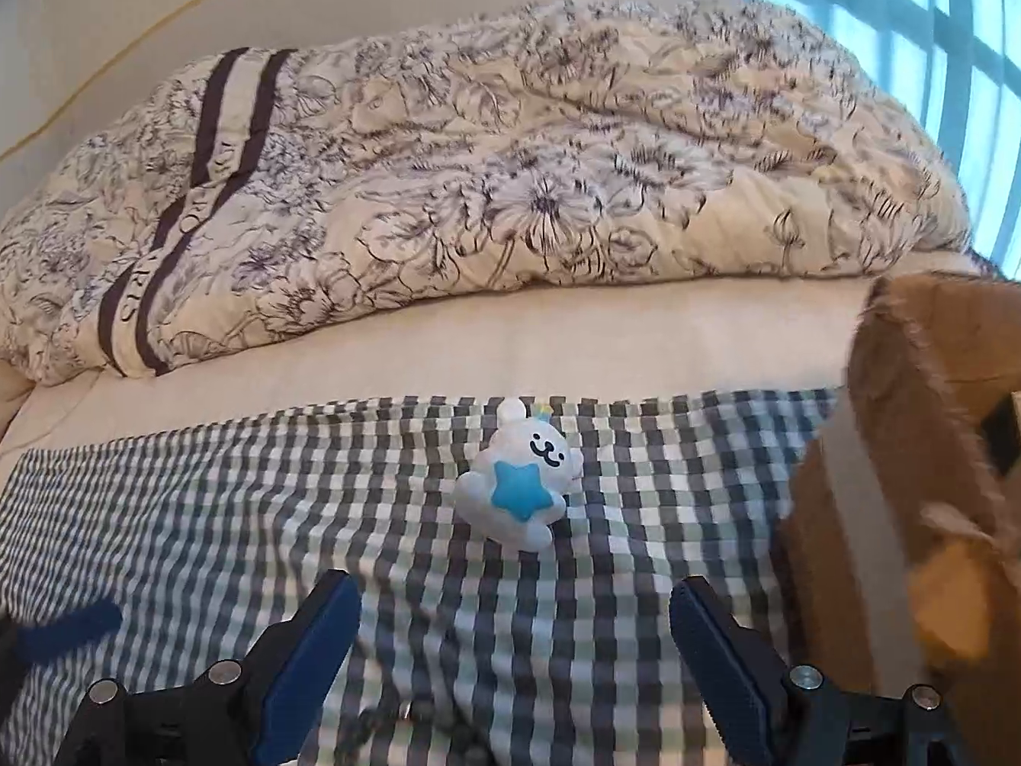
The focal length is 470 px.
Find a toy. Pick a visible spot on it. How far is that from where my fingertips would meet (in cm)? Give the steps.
Where the fingertips would meet: at (520, 582), depth: about 12.9 cm
Toy: at (510, 494), depth: about 20.3 cm
Ahead = object depth - fingertip depth = 20.3 - 12.9 = 7.4 cm
Right of the fingertips: about -0.4 cm
Down from the fingertips: about -1.8 cm
Total distance = sqrt(ahead^2 + right^2 + down^2) = sqrt(7.4^2 + (-0.4)^2 + (-1.8)^2) = 7.6 cm
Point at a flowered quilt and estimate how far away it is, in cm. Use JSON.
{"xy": [569, 143], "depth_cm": 37.4}
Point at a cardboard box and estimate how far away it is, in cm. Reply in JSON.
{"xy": [904, 598], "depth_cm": 8.6}
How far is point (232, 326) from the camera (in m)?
0.383
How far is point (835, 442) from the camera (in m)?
0.133
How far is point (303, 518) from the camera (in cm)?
26.3
